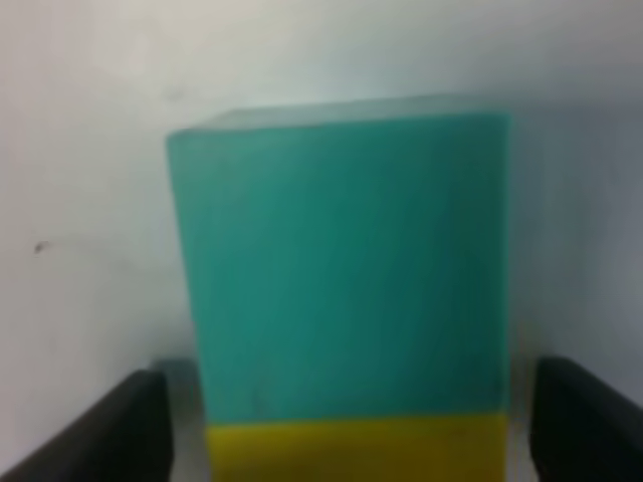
**Work out how far the teal cube seen at (348, 266) is from the loose yellow cube seen at (356, 452). Reply in plain English.**
From the teal cube seen at (348, 266) to the loose yellow cube seen at (356, 452) it is 3.1 centimeters.

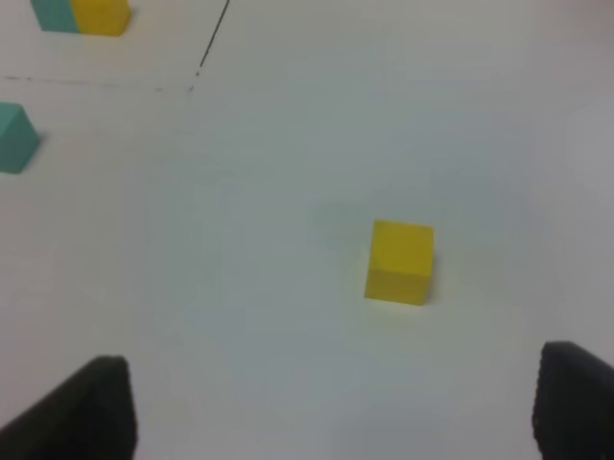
**Work out how far the yellow cube seen at (401, 261) is from the template seen at (81, 16). Reply in plain English.**
From the yellow cube seen at (401, 261) to the template seen at (81, 16) it is 40.5 centimeters.

